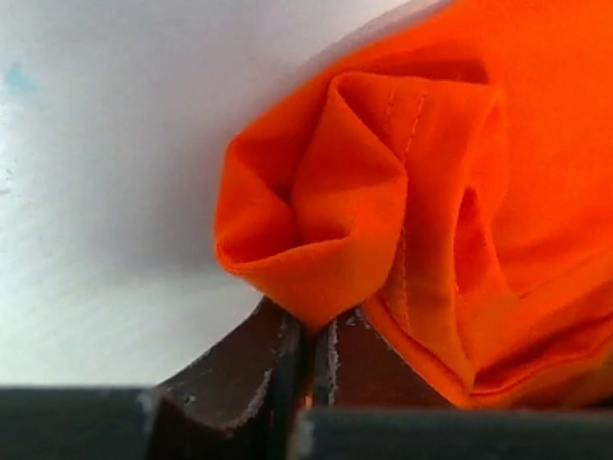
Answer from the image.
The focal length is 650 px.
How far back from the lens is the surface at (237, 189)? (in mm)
129 mm
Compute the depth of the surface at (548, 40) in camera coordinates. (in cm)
13.6 cm
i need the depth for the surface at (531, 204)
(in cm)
16.5 cm
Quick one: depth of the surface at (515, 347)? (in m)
0.201 m
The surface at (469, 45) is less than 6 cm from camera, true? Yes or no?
No
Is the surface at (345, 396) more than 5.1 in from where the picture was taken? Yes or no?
No
